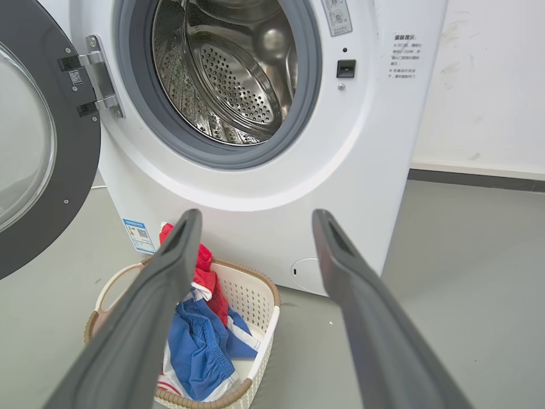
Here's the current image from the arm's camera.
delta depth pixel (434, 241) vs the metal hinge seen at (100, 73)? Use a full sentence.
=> Depth-wise, pixel (434, 241) exceeds the metal hinge seen at (100, 73) by 0.318 m.
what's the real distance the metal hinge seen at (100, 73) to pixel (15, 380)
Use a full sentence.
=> Measured point to point, the metal hinge seen at (100, 73) and pixel (15, 380) are 0.630 m apart.
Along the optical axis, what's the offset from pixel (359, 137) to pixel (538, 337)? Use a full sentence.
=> Pixel (538, 337) is farther from the camera than pixel (359, 137) by 0.164 m.
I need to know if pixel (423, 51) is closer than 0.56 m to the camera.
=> Yes.
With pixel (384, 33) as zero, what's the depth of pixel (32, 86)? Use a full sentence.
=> Seen from the camera, pixel (32, 86) lies further off than pixel (384, 33) by about 0.069 m.
